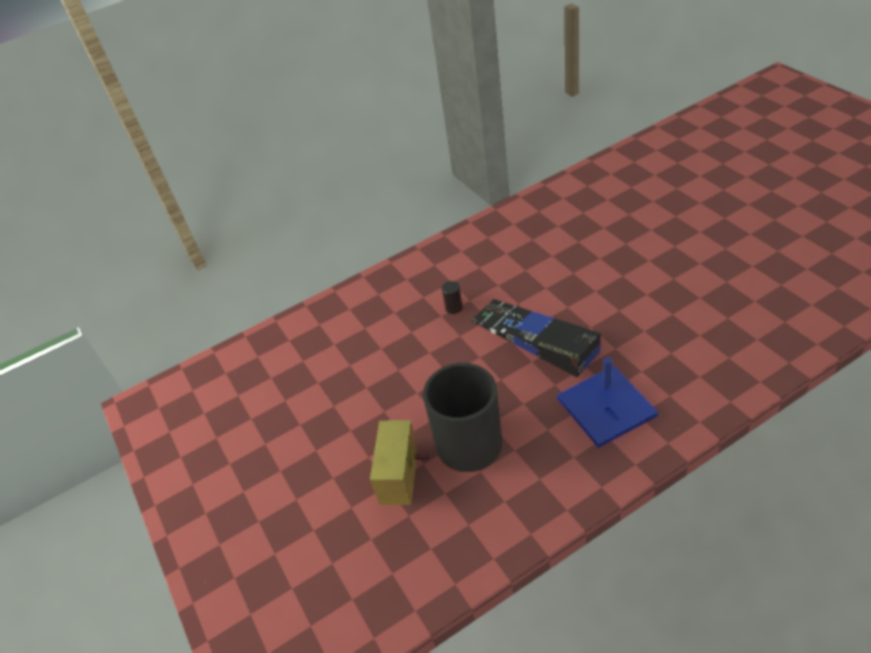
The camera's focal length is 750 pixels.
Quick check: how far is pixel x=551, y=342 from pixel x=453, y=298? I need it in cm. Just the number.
15.2
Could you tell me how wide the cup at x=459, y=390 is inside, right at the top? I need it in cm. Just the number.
7.2
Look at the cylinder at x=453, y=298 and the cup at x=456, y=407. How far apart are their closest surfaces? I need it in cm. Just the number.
17.6
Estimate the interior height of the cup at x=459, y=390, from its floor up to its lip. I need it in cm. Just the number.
9.4
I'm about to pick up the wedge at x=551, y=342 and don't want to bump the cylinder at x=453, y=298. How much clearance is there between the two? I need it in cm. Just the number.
2.2
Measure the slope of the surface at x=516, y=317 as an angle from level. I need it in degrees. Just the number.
12
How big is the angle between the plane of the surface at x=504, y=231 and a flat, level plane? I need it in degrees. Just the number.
0
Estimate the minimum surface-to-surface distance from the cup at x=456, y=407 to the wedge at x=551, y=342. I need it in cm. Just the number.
11.5
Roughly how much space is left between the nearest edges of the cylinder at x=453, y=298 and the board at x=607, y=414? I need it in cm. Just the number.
19.9
